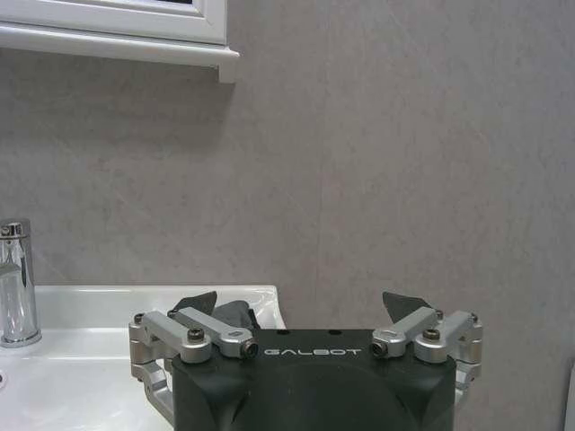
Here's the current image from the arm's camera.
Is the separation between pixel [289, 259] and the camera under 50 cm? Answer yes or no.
No

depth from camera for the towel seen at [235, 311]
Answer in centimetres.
57 cm, roughly.

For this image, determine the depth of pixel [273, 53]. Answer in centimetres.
I'd estimate 62 cm.

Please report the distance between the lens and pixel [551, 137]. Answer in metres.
Roughly 0.71 m from the viewpoint.

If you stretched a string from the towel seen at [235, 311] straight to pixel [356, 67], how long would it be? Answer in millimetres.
Roughly 485 mm in a straight line.

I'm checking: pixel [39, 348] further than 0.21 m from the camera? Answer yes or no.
Yes

